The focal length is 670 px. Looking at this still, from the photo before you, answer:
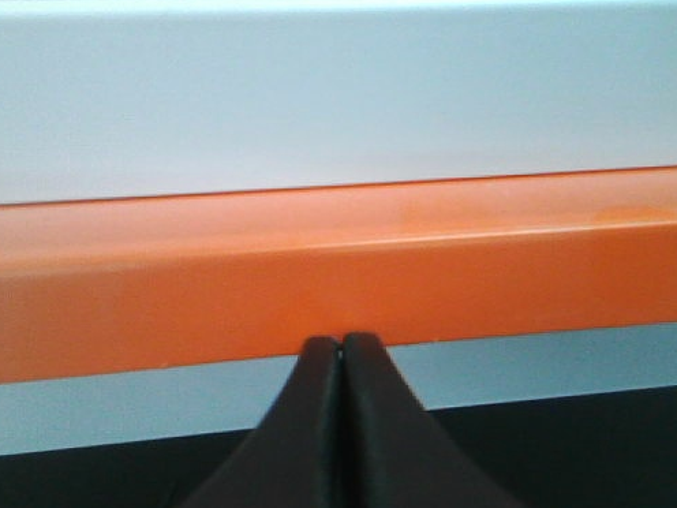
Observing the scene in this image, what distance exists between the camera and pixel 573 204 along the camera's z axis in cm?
13.1

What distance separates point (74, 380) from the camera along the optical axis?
166 mm

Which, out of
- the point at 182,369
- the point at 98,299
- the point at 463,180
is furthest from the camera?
the point at 182,369

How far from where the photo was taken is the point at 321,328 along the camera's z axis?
126 millimetres

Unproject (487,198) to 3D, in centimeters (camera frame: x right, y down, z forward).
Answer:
(2.9, -1.1, 13.3)

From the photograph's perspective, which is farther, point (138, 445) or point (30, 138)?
point (138, 445)

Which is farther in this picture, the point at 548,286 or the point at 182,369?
the point at 182,369

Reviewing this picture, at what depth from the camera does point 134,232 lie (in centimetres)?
12.1

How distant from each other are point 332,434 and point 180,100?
70 millimetres

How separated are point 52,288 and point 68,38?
0.044m

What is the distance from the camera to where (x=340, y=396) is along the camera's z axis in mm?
100

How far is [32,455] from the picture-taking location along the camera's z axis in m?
0.178

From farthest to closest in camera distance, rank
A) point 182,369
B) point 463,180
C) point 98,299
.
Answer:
1. point 182,369
2. point 463,180
3. point 98,299

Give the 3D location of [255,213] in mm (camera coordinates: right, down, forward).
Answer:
(-16, -8, 128)

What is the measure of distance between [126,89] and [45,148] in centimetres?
1.9

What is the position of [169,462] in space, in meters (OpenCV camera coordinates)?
(-0.045, 0.056, 0.186)

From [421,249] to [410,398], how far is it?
3.5 cm

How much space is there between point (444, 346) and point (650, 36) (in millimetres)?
88

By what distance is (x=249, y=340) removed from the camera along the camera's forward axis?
12.4cm

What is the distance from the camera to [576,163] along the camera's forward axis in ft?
0.466

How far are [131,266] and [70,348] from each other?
0.019m

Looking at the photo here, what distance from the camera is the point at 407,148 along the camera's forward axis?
135mm
